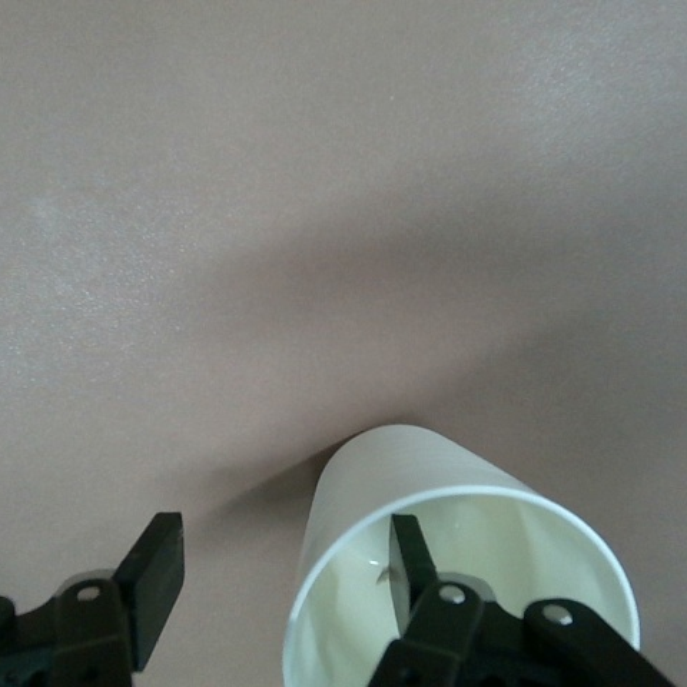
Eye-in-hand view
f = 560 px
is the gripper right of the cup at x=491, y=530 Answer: no
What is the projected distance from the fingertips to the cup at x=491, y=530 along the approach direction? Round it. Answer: 2 centimeters
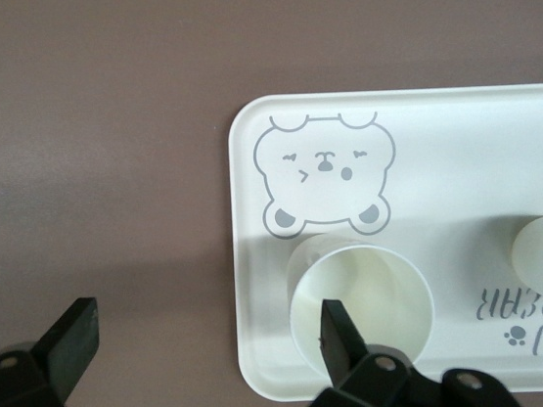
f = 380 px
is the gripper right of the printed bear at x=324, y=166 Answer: no
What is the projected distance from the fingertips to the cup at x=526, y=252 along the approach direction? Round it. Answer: 10 centimeters
